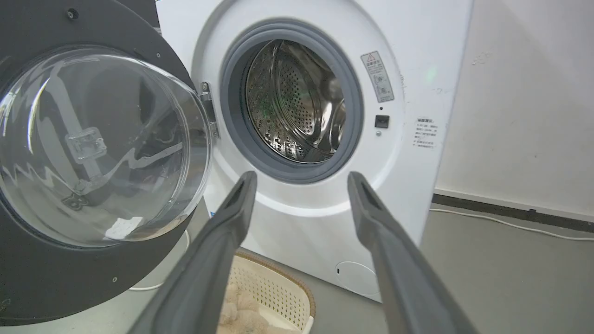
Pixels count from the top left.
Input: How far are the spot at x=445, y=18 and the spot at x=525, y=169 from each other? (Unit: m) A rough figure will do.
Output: The direct distance between the spot at x=445, y=18 and the spot at x=525, y=169 works out to 0.75 metres.
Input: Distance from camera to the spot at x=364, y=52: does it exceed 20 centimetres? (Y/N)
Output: Y.
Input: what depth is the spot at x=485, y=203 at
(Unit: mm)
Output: The estimated depth of the spot at x=485, y=203 from the camera is 830 millimetres.
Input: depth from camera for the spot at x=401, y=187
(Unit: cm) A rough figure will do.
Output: The range from the camera to the spot at x=401, y=187 is 40 centimetres.
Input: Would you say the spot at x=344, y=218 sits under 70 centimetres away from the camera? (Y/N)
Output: Y.
